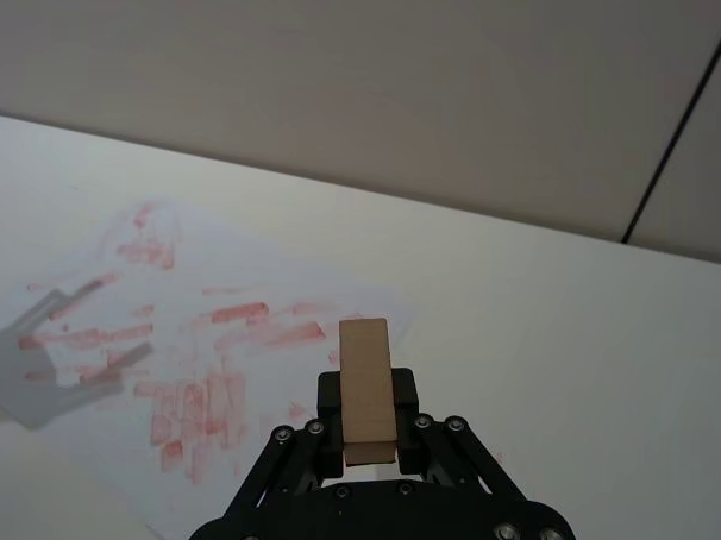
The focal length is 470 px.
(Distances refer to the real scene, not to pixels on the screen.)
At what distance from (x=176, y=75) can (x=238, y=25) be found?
9.6cm

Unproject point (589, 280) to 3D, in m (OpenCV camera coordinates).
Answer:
(0.185, 0.008, 0.377)

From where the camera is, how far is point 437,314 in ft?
1.175

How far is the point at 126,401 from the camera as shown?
12.35 inches

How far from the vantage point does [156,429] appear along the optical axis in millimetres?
301

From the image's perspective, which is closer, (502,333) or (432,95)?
(502,333)

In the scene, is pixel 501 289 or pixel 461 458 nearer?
pixel 461 458

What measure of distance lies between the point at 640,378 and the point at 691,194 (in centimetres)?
17.1

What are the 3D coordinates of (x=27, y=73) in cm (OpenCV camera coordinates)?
(-37.8, -22.4, 52.0)

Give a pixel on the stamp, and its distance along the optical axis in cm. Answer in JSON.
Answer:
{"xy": [367, 389], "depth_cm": 15.8}

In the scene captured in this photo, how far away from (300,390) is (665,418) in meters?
0.238

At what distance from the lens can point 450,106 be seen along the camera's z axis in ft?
1.313

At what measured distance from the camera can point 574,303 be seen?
363 mm

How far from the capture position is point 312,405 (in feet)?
1.019

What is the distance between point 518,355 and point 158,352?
259 mm

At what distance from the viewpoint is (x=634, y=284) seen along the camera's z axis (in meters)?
0.372

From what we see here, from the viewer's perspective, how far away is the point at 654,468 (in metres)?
0.280

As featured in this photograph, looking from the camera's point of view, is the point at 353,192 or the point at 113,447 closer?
the point at 113,447
